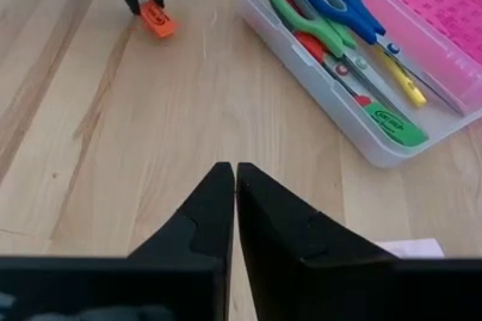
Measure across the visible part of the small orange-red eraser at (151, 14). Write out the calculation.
Physical size ~ 4.0 cm
Opposite edges: (141, 4), (171, 34)
Size in the image = sqrt((171 - 141)**2 + (34 - 4)**2) = 42 px
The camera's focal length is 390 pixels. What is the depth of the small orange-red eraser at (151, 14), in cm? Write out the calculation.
Depth = focal length * physical size / size in the image = 390 * 4.0 / 42 = 37.1 cm
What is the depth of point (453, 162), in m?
0.30
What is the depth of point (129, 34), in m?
0.35
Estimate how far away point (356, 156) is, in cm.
29.6
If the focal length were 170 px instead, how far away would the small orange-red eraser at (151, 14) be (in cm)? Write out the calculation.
Depth = focal length * physical size / size in the image = 170 * 4.0 / 42 = 16.2 cm
